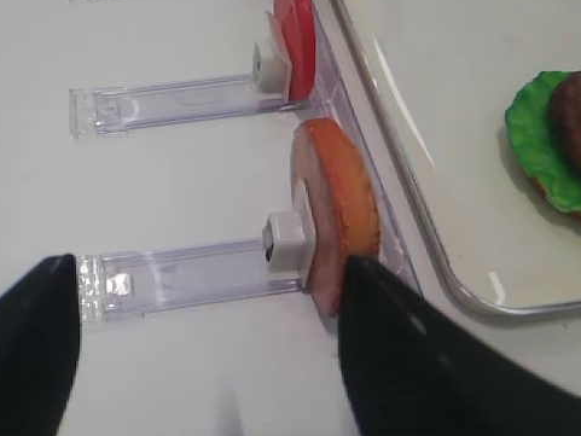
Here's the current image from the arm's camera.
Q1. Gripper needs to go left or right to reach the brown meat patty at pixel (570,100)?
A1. Right.

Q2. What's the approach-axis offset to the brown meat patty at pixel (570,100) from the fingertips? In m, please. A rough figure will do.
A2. 0.21 metres.

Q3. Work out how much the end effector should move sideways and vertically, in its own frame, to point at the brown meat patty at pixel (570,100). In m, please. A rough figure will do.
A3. Right by 0.20 metres, down by 0.03 metres.

